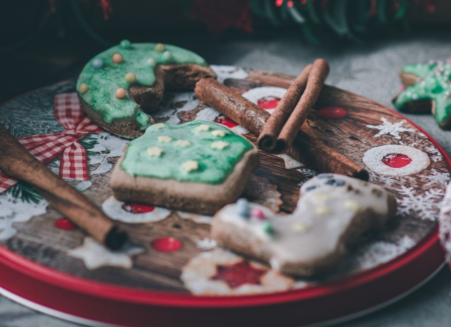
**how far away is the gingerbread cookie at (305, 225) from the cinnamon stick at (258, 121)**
It comes to 8.0 centimeters.

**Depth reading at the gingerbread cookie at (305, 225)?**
24.7 centimeters or so.

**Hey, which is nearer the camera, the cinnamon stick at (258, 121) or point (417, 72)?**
The cinnamon stick at (258, 121) is in front.

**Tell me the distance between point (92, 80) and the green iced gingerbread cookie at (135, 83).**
Just about 1.9 centimeters.

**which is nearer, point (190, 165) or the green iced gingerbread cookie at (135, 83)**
Point (190, 165) sits closer.

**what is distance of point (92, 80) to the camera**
32.9 centimeters, roughly.

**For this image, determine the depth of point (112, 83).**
Somewhere near 32.5 centimeters.

